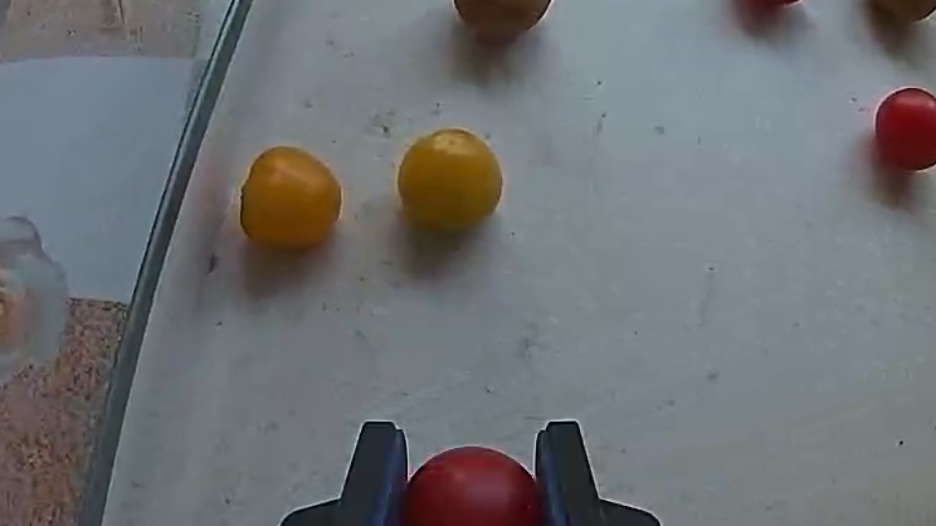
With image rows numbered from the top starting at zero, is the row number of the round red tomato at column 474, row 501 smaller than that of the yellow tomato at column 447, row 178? No
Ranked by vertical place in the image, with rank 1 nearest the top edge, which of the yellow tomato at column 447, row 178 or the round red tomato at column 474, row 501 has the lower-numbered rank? The yellow tomato
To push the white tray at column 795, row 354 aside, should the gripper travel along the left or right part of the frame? Right
